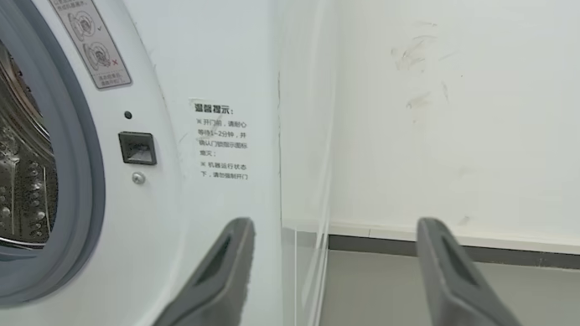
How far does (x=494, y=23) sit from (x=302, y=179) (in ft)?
1.93

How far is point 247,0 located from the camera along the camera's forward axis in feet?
0.73

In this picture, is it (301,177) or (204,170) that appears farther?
(301,177)

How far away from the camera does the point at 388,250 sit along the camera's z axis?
0.98m

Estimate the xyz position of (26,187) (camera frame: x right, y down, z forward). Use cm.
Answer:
(-38.2, 3.7, 63.1)

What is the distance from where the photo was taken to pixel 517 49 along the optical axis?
0.76m

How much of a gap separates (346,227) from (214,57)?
30.72 inches

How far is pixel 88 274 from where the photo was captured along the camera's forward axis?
35.3cm

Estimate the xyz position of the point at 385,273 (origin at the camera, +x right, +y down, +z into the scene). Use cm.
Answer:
(21.7, 25.2, 91.1)

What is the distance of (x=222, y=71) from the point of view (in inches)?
9.45

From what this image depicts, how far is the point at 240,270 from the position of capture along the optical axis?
9.5 centimetres

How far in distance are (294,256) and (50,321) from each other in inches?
9.39

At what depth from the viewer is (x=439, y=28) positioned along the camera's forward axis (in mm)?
773

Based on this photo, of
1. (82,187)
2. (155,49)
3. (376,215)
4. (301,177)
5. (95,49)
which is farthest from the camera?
(376,215)

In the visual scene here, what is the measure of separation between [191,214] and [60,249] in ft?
0.44

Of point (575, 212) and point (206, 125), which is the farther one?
point (575, 212)

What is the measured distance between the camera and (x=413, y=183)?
2.946 feet

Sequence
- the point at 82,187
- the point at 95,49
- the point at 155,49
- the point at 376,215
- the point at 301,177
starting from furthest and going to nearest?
the point at 376,215, the point at 301,177, the point at 82,187, the point at 95,49, the point at 155,49

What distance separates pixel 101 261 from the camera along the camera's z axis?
0.34 m

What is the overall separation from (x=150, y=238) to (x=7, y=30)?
16.0cm

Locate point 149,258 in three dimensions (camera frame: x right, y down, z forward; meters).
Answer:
(-0.110, 0.075, 0.330)

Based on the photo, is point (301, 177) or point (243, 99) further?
point (301, 177)

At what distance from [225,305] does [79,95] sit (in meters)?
0.25
